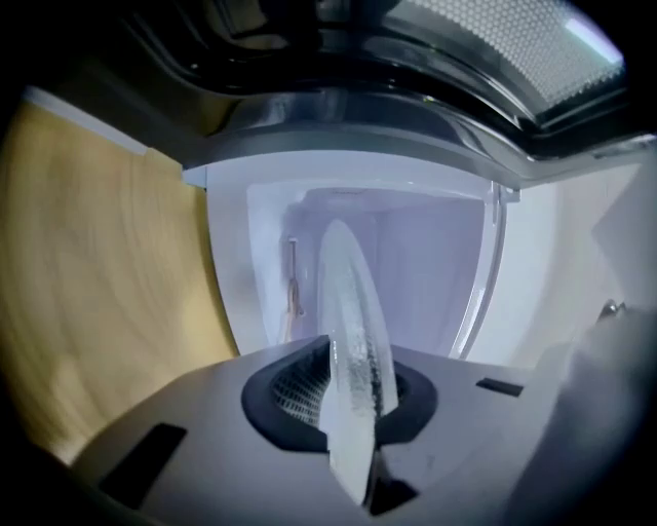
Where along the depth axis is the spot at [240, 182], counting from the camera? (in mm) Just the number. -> 80
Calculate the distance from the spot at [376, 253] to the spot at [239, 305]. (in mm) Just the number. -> 312
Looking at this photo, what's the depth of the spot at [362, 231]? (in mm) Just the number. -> 344
